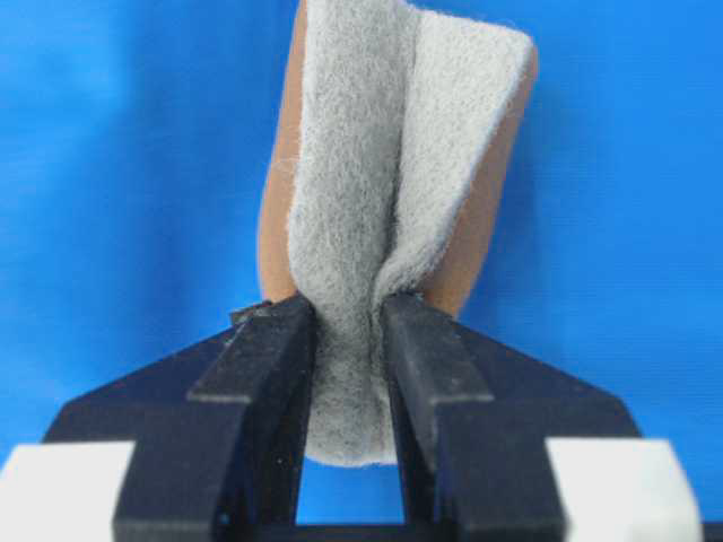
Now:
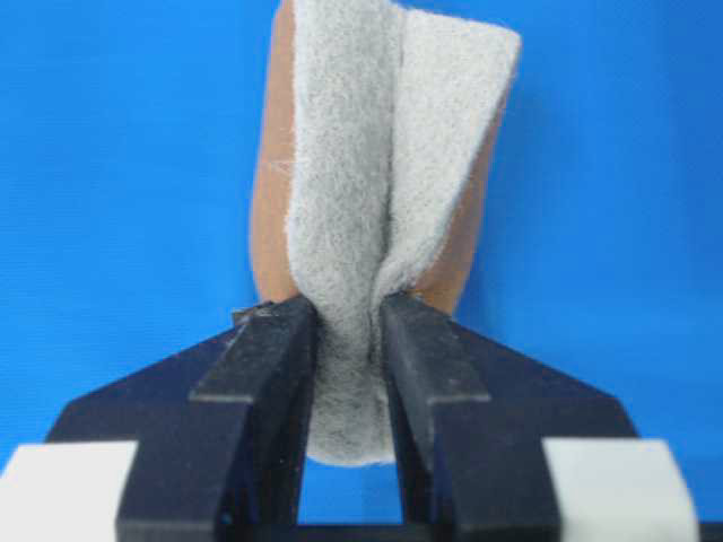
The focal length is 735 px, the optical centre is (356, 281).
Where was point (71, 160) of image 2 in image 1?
hidden
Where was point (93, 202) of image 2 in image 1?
hidden
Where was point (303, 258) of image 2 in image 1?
moved
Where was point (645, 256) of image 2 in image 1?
out of view
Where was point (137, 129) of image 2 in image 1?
hidden
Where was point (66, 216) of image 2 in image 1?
hidden
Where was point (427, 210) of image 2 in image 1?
moved
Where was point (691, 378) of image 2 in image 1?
out of view
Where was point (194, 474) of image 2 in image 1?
on the gripper
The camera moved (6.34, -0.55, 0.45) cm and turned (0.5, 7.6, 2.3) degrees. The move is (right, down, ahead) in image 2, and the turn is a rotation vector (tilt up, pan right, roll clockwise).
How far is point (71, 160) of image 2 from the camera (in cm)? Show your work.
Same point in image 1: hidden, so can't triangulate
Estimated depth: about 18.4 cm
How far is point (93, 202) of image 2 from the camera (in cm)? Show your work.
Same point in image 1: hidden, so can't triangulate
Estimated depth: about 18.4 cm
